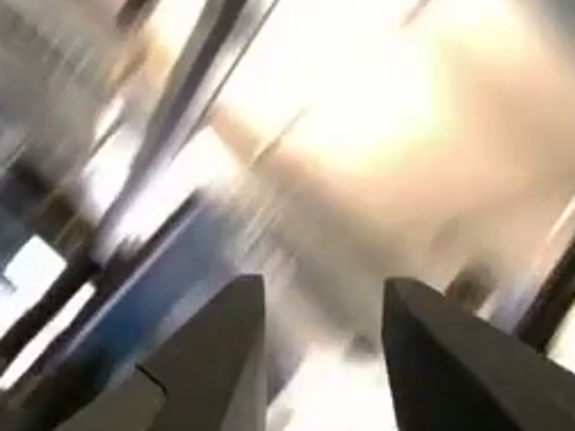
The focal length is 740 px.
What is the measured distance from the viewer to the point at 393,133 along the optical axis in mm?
3765

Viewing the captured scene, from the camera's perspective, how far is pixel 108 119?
15.304 ft

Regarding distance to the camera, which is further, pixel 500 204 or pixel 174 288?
pixel 500 204

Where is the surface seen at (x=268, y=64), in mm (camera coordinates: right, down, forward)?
(-108, -803, 3914)

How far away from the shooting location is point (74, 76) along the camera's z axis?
4569 mm

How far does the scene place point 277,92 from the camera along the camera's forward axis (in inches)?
159.46

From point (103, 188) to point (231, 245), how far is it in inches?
145.01

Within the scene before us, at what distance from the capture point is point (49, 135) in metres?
4.78

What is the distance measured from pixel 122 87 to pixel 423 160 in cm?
193.1

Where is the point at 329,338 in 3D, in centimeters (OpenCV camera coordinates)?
(25.0, 74.8, 456.5)

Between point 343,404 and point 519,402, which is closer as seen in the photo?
point 519,402

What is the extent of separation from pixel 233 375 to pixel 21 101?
5.01m

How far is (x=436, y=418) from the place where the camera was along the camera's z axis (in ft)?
0.28

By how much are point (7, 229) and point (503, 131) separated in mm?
3171

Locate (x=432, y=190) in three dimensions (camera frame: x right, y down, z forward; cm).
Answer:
(75.9, -13.5, 395.0)

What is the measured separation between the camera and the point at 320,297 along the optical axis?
4.62 m

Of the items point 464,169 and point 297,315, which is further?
point 297,315

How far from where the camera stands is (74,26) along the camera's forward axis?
14.457 ft

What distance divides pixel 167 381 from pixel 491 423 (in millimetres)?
31

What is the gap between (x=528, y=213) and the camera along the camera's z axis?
363.0cm

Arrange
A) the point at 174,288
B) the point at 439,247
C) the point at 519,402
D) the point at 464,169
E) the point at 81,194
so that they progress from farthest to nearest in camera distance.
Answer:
the point at 81,194 > the point at 439,247 > the point at 464,169 > the point at 174,288 > the point at 519,402

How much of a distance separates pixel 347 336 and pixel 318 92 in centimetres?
156.8

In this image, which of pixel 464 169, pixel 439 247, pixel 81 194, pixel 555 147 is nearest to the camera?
pixel 555 147
